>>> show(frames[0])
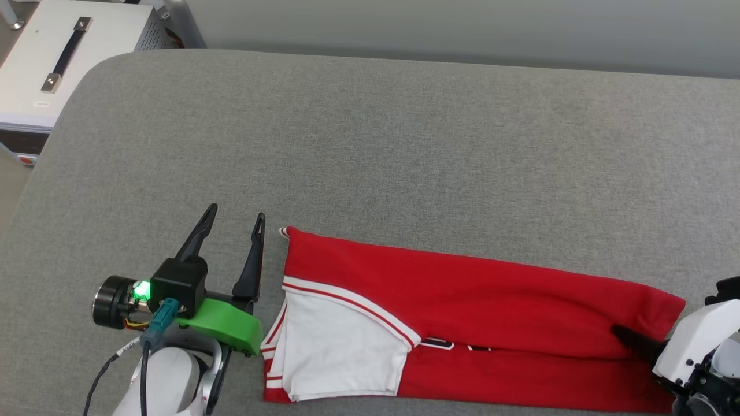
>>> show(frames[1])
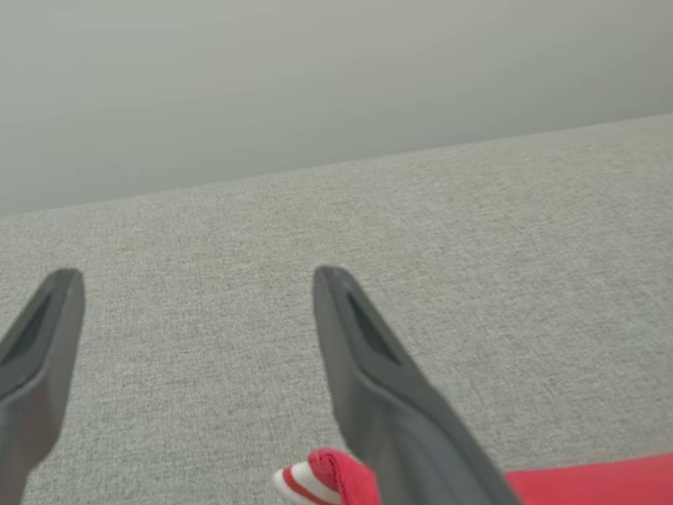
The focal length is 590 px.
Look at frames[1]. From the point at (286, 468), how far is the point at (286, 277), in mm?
124 mm
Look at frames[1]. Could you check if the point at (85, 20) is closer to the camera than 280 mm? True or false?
false
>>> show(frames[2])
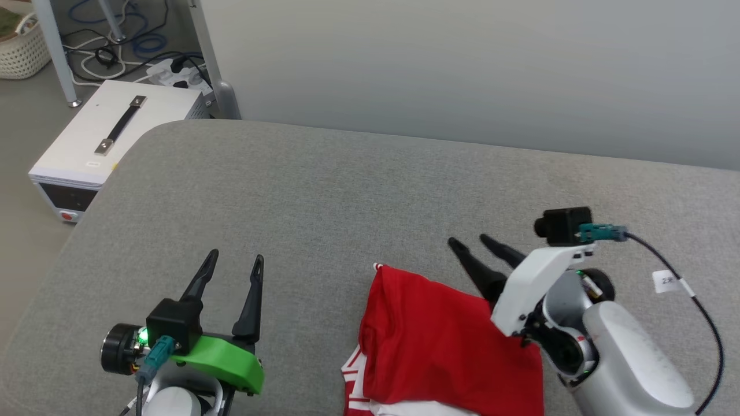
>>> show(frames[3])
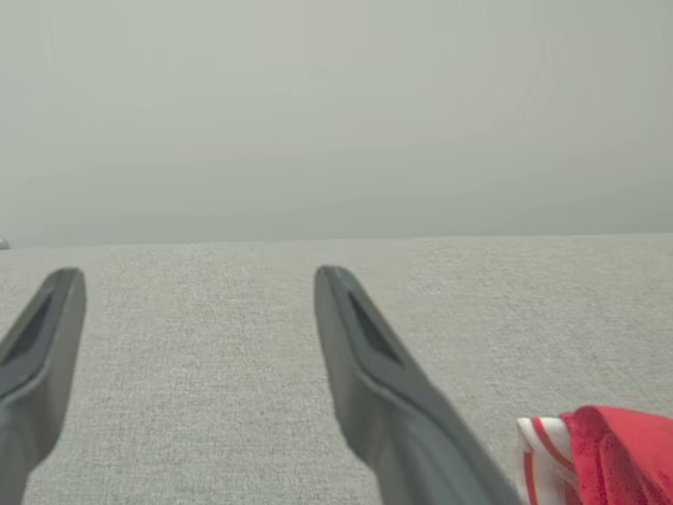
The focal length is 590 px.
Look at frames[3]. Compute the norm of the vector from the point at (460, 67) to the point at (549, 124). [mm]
roughly 126 mm
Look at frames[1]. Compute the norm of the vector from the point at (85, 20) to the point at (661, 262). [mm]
Around 513 mm, point to point.
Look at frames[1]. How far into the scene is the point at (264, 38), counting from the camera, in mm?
Around 595 mm.
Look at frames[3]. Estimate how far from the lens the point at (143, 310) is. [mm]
385 mm.
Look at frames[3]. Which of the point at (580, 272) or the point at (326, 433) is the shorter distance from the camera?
Going with the point at (326, 433).
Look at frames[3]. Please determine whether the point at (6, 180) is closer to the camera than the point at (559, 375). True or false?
false
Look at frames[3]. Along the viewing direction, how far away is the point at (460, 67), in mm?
I'd estimate 690 mm.
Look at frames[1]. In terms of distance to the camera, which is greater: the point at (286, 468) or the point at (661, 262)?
The point at (661, 262) is more distant.
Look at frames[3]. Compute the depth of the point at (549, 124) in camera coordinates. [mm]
Depth: 735 mm.
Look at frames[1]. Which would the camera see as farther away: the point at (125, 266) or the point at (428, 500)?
Looks like the point at (125, 266).
